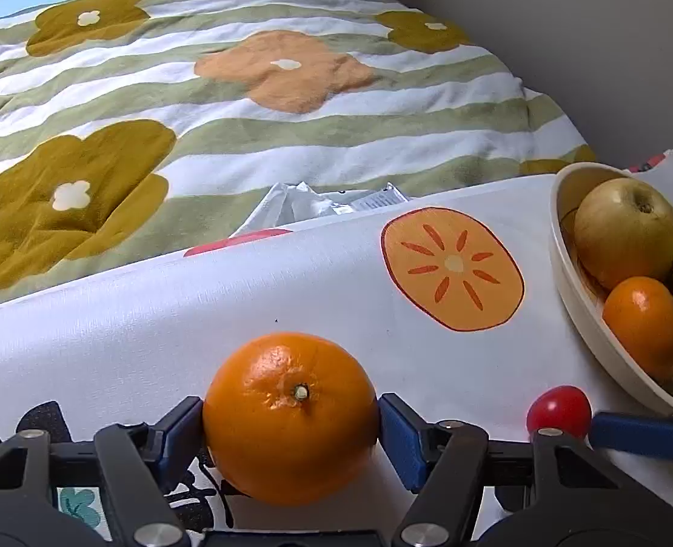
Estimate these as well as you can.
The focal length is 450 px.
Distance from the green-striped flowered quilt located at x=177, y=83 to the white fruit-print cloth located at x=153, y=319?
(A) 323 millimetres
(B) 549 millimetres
(B) 549 millimetres
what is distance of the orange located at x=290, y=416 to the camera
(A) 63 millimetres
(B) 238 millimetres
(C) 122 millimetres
(C) 122 millimetres
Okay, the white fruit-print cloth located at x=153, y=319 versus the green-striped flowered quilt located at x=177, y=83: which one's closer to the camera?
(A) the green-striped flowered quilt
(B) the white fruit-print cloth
(B) the white fruit-print cloth
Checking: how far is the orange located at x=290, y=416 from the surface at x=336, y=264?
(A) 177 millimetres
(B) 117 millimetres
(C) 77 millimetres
(B) 117 millimetres
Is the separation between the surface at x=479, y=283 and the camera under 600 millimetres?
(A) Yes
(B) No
(A) Yes
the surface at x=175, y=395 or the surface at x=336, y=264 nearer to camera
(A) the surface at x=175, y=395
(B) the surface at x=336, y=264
(A) the surface at x=175, y=395
